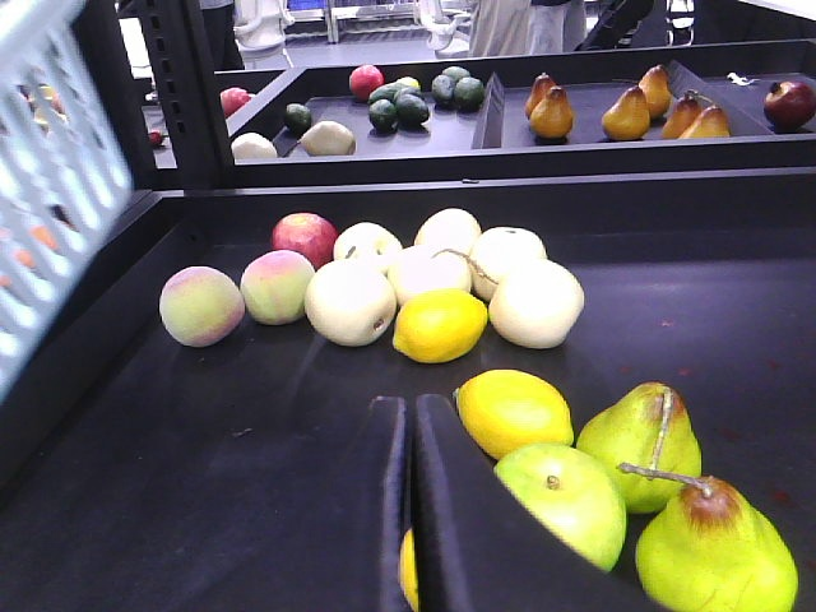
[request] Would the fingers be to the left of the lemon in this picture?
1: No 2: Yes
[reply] 2
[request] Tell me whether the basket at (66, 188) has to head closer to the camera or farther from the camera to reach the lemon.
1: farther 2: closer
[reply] 1
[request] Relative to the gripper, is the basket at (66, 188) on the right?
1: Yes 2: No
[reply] 2
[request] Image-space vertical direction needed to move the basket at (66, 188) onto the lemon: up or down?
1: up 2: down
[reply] 2
